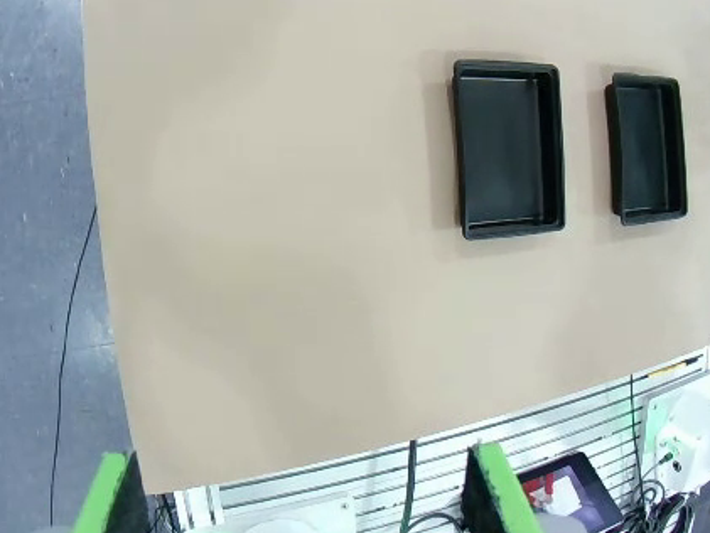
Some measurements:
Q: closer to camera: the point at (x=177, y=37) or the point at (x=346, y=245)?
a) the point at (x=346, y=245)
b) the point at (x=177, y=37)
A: b
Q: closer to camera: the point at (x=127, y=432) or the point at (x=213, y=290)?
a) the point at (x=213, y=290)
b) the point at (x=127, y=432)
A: a
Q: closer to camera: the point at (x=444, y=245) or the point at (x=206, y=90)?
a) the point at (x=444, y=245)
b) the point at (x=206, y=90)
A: b
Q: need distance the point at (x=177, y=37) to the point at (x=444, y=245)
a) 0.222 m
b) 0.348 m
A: b
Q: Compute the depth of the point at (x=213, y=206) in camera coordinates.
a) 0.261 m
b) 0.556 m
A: b
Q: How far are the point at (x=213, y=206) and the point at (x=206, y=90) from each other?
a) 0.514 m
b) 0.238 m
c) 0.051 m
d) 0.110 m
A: d
